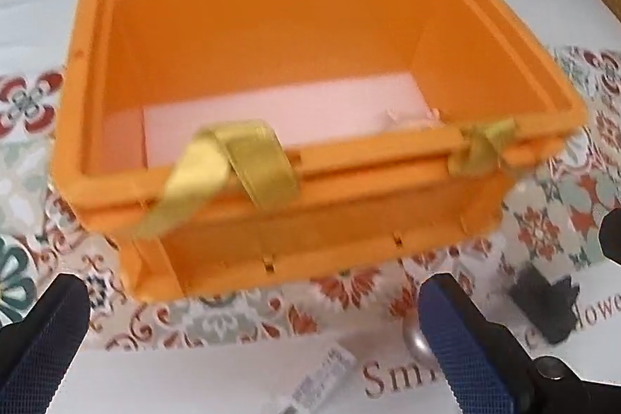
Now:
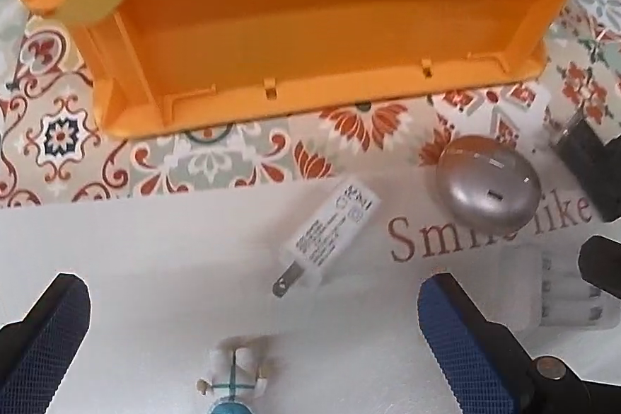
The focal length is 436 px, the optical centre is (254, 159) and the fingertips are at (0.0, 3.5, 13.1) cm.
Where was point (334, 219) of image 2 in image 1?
[321, 375]
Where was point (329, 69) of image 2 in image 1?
[317, 246]
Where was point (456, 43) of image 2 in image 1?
[423, 216]
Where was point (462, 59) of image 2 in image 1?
[428, 227]
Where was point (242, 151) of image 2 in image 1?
[246, 313]
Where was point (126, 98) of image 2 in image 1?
[151, 269]
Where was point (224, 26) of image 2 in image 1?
[235, 229]
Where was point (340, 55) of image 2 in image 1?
[326, 237]
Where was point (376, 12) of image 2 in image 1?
[356, 210]
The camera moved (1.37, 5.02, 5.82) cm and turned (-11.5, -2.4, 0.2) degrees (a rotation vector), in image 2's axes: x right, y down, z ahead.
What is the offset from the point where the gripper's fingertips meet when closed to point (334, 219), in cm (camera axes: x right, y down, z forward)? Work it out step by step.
Same point in image 1: (321, 375)
Lens distortion: too large to triangulate
Depth ≈ 18.8 cm
Right of the camera = (x - centre x) * depth / focal length = (334 - 254) * 18.8 / 436 = 3.4 cm
Down from the camera = (y - centre y) * depth / focal length = (219 - 159) * 18.8 / 436 = 2.6 cm
Offset = (right, down, depth) - fingertips = (3.4, 2.6, 18.8) - (0.0, 3.5, 13.1) = (3.4, -0.9, 5.7) cm
Would closing now pinch that exact spot? no
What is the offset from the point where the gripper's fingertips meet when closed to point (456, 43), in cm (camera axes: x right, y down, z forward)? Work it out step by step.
Same point in image 1: (423, 216)
Lens distortion: too large to triangulate
Depth ≈ 22.8 cm
Right of the camera ≈ 11.8 cm
Down from the camera ≈ -6.8 cm
Offset = (right, down, depth) - fingertips = (11.8, -6.8, 22.8) - (0.0, 3.5, 13.1) = (11.8, -10.3, 9.7) cm
Would closing now pinch that exact spot? no
